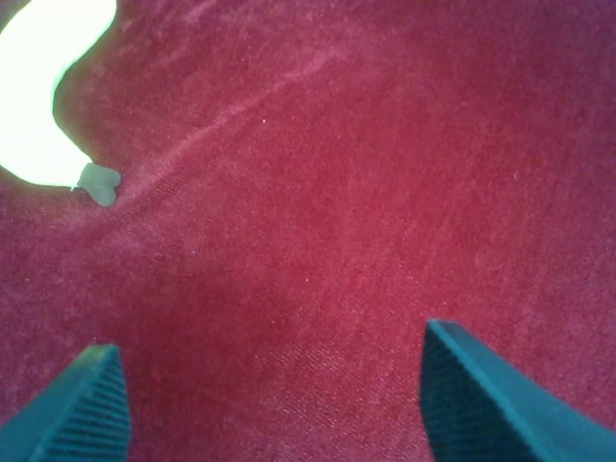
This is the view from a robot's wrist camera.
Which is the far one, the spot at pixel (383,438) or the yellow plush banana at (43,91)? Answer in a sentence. It would be the yellow plush banana at (43,91).
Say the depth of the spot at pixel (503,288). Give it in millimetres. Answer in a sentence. That's 358 millimeters.
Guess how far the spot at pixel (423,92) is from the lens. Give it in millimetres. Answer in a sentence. The camera is 421 millimeters from the spot at pixel (423,92).
